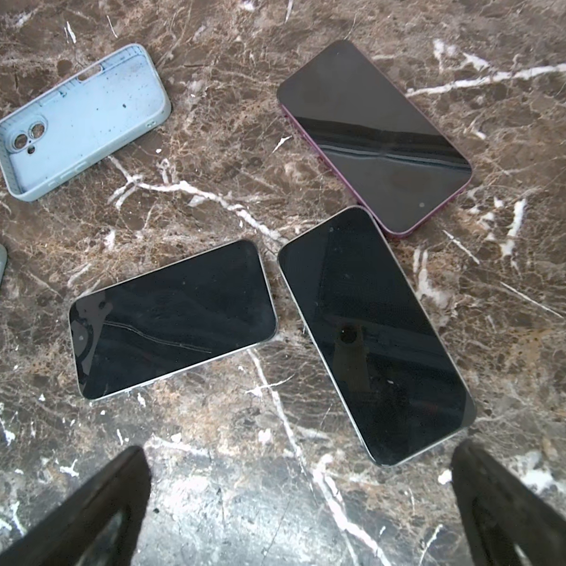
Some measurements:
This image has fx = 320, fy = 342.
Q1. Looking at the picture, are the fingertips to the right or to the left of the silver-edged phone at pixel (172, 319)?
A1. right

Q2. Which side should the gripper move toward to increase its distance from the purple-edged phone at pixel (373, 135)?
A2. left

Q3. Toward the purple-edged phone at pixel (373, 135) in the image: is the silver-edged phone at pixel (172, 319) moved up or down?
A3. up

